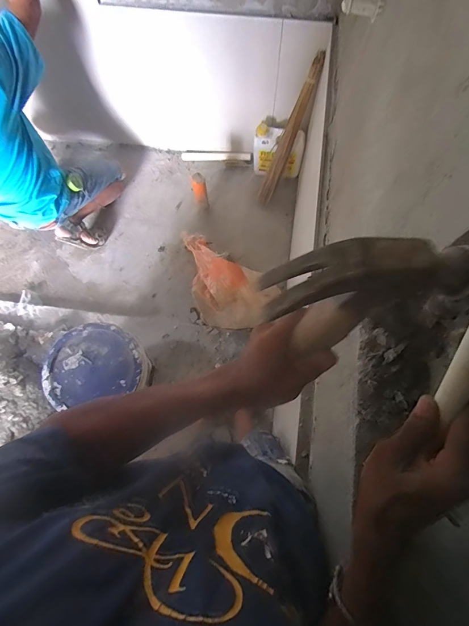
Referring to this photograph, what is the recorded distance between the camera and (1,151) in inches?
38.50

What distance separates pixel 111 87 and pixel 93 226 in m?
0.574

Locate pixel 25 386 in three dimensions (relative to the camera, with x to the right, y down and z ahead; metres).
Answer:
(-0.799, 0.281, 1.255)

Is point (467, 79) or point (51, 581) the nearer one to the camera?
point (51, 581)

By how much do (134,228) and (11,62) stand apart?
70.4cm

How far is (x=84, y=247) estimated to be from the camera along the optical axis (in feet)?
4.732

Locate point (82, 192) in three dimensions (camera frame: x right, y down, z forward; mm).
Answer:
(-603, -477, 1297)

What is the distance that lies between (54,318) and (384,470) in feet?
4.741

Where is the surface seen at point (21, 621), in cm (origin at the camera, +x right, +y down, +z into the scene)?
(-10.7, 15.5, 16.5)

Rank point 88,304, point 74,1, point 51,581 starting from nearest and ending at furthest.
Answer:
point 51,581
point 74,1
point 88,304

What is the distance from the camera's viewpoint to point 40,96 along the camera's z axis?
1.406m

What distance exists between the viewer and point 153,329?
1355mm

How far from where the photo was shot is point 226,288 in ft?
3.866

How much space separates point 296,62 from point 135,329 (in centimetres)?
113.6

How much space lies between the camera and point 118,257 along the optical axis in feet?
4.846

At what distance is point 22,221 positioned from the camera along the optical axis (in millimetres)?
1245

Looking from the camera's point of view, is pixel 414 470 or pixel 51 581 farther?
pixel 414 470

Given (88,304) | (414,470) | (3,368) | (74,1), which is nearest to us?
(414,470)

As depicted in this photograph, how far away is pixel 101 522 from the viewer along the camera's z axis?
236 mm

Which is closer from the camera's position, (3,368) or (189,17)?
(189,17)

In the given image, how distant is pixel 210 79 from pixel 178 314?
94.9 cm

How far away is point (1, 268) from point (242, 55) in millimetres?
1355

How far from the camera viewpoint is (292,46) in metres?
1.082
